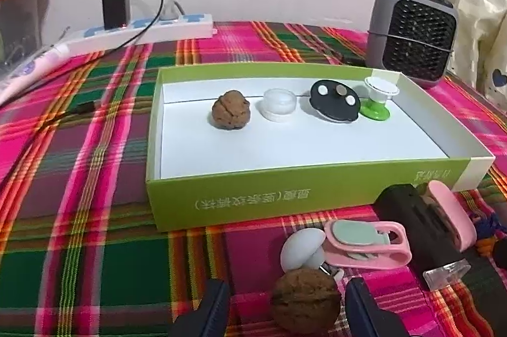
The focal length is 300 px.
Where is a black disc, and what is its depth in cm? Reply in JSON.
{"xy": [334, 101], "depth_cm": 24.5}
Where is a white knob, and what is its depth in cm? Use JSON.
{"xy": [301, 250], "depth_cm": 13.2}
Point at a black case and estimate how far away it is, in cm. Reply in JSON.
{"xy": [420, 224], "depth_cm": 15.6}
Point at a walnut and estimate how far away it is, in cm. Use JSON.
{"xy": [231, 109], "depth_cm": 20.3}
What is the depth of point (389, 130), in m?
0.255
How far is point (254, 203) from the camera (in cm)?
15.2
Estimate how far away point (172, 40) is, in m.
0.368
